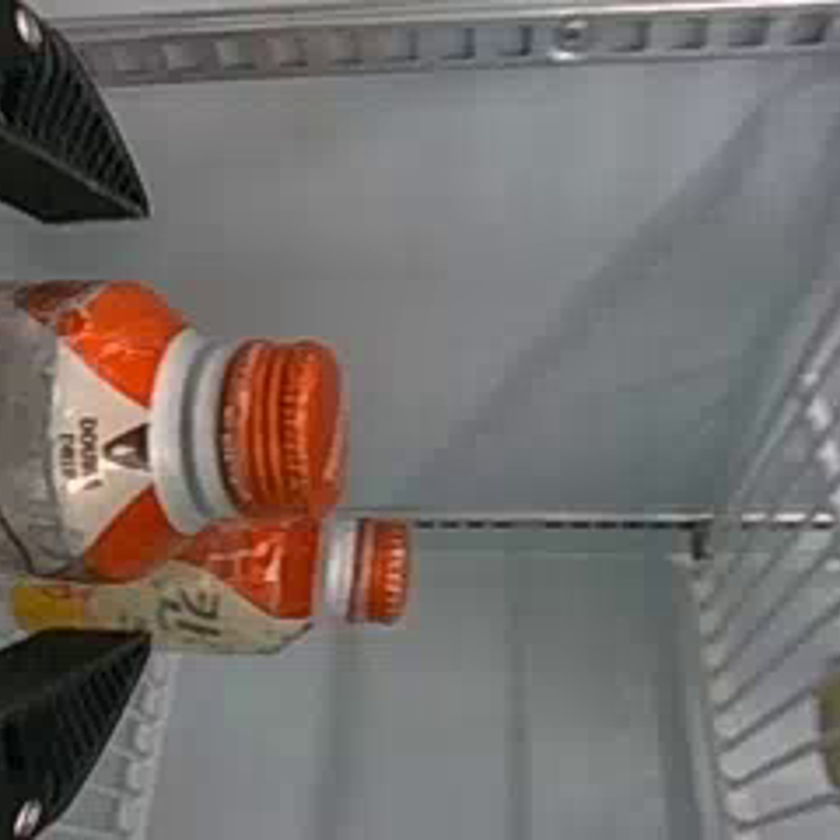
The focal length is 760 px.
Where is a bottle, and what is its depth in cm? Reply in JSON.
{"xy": [274, 575], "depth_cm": 24.2}
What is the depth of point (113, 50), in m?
0.19
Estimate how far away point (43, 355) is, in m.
0.14
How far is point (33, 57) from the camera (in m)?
0.14
